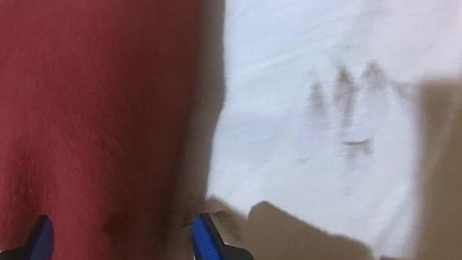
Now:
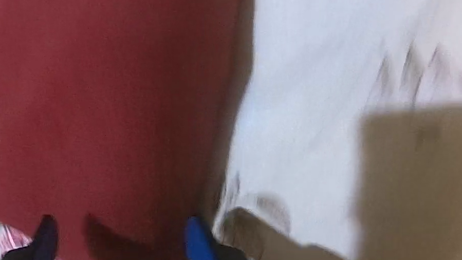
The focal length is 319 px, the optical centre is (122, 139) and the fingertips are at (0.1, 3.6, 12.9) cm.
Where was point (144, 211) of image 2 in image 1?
[118, 215]
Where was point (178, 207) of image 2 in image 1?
[150, 213]
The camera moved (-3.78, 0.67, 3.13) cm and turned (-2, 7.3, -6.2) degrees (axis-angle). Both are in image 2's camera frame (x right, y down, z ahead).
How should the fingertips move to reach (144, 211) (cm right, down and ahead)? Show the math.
In image 1: (118, 215)
Lens distortion: small
Corrected for the turn = (118, 215) rotated by (2, -7.3, 6.2) degrees = (70, 201)
Shift in x = 70 - 144 = -74 px
Pixels from centre = 70 - 122 = -52 px
Depth = (focal length * move right - pixels from centre * move ahead) / shift = (319 * (-3.78) - (-52) * 3.13) / (-74) = (-1205.82 - (-162.76)) / (-74) = -1043.06 / (-74) = 14.1 cm
Right of the camera = (x - centre x) * depth / focal length = (144 - 122) * 14.1 / 319 = 1.0 cm
Down from the camera = (y - centre y) * depth / focal length = (211 - 139) * 14.1 / 319 = 3.2 cm
Offset = (right, down, depth) - fingertips = (1.0, 3.2, 14.1) - (0.1, 3.6, 12.9) = (0.9, -0.4, 1.2) cm
Is that point where the fingertips would close? maybe
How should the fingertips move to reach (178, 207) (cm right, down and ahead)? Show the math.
In image 1: (150, 213)
Lens distortion: small
Corrected for the turn = (150, 213) rotated by (2, -7.3, 6.2) degrees = (102, 202)
Shift in x = 102 - 178 = -76 px
Pixels from centre = 102 - 122 = -20 px
Depth = (focal length * move right - pixels from centre * move ahead) / shift = (319 * (-3.78) - (-20) * 3.13) / (-76) = (-1205.82 - (-62.6)) / (-76) = -1143.22 / (-76) = 15.0 cm
Right of the camera = (x - centre x) * depth / focal length = (178 - 122) * 15.0 / 319 = 2.6 cm
Down from the camera = (y - centre y) * depth / focal length = (207 - 139) * 15.0 / 319 = 3.2 cm
Offset = (right, down, depth) - fingertips = (2.6, 3.2, 15.0) - (0.1, 3.6, 12.9) = (2.5, -0.4, 2.1) cm
Is that point where the fingertips would close? no
